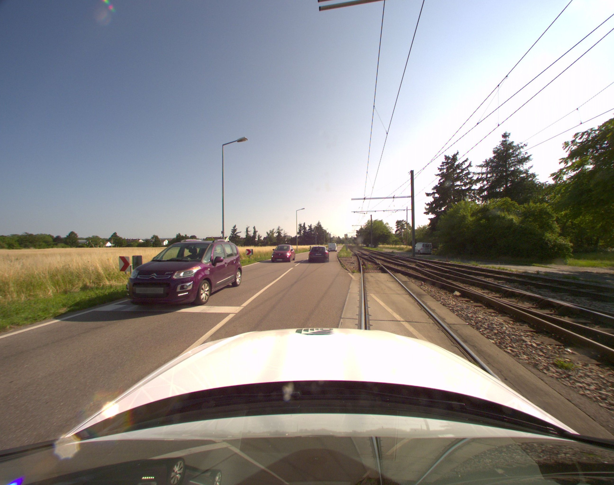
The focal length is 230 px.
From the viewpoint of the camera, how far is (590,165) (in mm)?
13254

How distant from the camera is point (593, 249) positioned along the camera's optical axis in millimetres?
33847

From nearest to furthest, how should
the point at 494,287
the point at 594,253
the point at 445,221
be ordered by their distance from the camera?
1. the point at 494,287
2. the point at 445,221
3. the point at 594,253

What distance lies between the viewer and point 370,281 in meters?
9.22

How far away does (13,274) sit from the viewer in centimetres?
615

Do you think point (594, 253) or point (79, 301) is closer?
point (79, 301)

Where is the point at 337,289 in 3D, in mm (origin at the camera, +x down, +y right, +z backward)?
(1615, 887, -7723)

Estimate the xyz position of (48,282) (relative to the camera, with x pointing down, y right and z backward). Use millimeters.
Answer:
(1195, -7598, -6647)

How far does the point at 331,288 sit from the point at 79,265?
344 inches

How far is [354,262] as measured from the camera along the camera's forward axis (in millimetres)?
21428

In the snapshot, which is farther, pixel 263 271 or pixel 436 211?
pixel 436 211

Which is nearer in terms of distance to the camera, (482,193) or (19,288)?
(19,288)

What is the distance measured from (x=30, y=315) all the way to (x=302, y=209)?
41.7 meters

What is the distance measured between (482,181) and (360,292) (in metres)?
50.2

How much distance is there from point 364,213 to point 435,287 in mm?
21358

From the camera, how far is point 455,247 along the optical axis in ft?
106

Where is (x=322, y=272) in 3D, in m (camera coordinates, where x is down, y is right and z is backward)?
(1.67, 0.60, -12.52)

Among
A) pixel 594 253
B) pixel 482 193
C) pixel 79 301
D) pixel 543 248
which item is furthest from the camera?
pixel 482 193

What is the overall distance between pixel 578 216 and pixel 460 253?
49.5ft

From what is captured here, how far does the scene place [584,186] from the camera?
13.4 m

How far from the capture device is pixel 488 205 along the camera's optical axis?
2508cm

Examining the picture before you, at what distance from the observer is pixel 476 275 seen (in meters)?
12.0

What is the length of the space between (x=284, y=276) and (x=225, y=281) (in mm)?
4069
